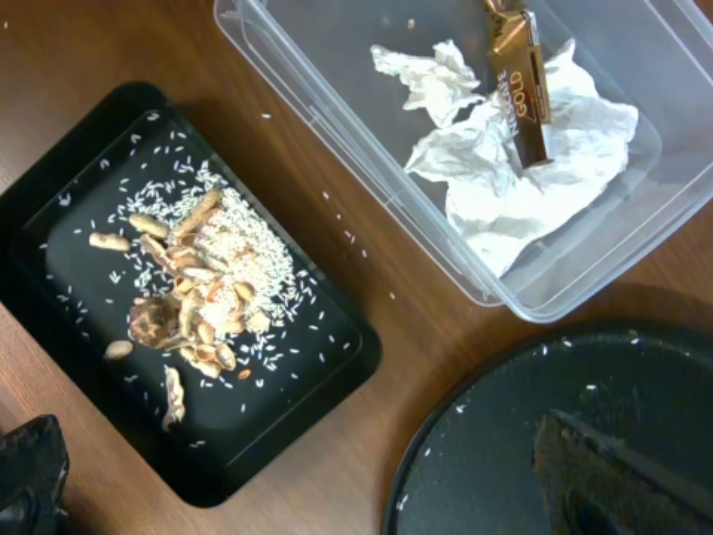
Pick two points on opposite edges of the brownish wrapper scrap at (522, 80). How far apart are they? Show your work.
Real size ≈ 3.0 cm
Opposite edges: (498, 85), (543, 76)
Size in pixels = sqrt((543 - 498)^2 + (85 - 76)^2) = 46 px
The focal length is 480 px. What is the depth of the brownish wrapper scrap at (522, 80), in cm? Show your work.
Depth = focal length * real size / size in pixels = 480 * 3.0 / 46 = 31.3 cm
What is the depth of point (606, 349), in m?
0.378
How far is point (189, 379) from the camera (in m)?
0.377
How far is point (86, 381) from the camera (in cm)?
35.7
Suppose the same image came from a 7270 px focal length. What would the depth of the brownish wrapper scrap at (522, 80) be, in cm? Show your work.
Depth = focal length * real size / size in pixels = 7270 * 3.0 / 46 = 474.1 cm
